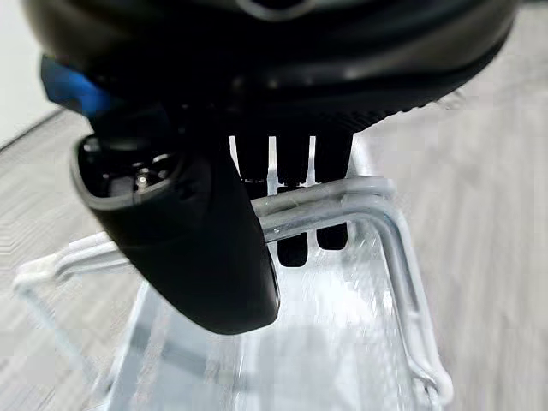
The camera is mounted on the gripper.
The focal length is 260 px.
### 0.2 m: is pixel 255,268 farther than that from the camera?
no

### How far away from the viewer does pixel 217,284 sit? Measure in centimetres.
7.6 cm

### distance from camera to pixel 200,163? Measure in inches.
2.4 in

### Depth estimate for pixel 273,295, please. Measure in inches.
3.7 in

